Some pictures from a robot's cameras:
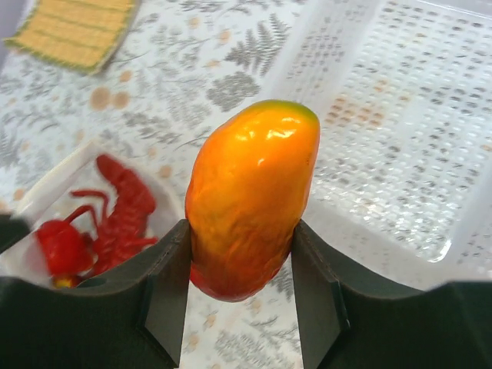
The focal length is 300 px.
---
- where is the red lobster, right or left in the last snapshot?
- left
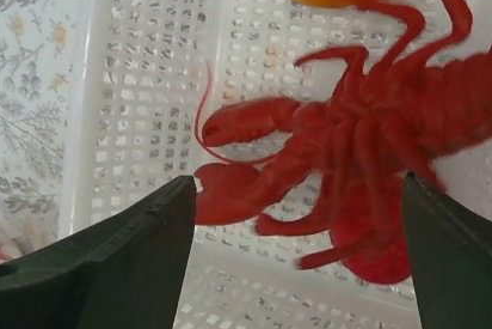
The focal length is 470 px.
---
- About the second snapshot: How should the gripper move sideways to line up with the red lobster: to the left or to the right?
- right
